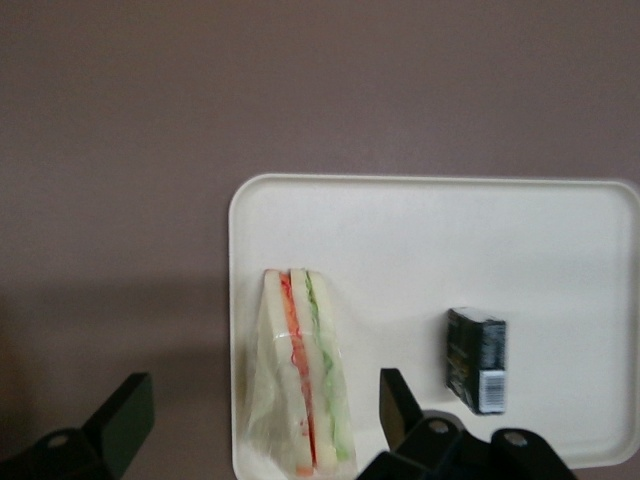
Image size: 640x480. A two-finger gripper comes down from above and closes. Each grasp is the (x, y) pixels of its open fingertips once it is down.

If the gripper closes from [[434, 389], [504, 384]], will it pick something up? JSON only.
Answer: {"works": true}

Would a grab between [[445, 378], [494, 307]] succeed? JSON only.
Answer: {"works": false, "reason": "slips"}

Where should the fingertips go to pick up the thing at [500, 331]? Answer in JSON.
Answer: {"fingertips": [[454, 407], [492, 307]]}

